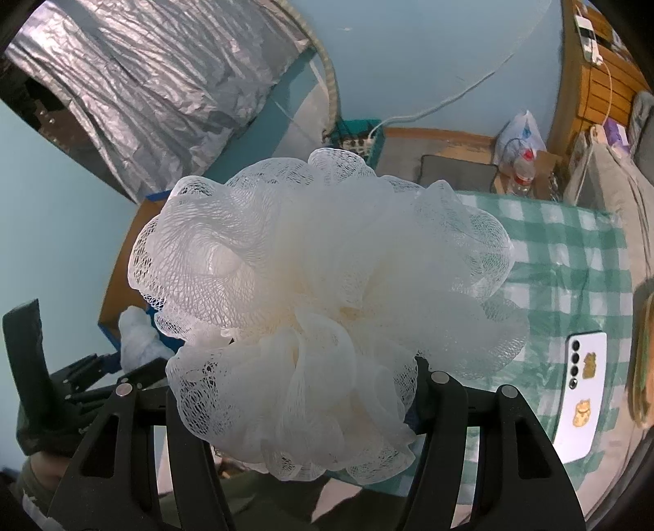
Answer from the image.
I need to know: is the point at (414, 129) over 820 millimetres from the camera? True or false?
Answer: true
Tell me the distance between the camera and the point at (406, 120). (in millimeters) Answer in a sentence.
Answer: From the viewpoint of this photo, the point at (406, 120) is 1129 millimetres away.
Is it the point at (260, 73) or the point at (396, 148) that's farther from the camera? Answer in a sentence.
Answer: Comparing the point at (396, 148) and the point at (260, 73), the more distant object is the point at (396, 148).
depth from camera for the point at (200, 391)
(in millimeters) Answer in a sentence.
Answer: The estimated depth of the point at (200, 391) from the camera is 64 millimetres.
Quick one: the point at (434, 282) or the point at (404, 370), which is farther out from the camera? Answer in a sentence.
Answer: Looking at the point at (404, 370) and the point at (434, 282), the one further back is the point at (434, 282).
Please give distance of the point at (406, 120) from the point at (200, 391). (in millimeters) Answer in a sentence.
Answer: The actual distance between the point at (406, 120) and the point at (200, 391) is close to 1430 millimetres.
